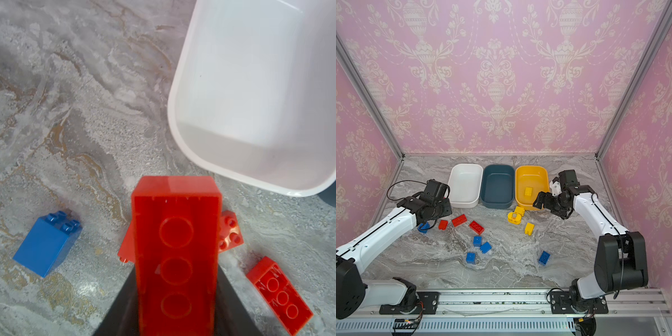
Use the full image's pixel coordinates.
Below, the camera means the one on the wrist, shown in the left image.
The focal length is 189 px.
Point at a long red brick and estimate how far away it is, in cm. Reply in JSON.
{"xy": [175, 232], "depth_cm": 7.2}
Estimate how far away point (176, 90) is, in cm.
15.3
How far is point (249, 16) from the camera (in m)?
0.235
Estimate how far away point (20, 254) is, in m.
0.164
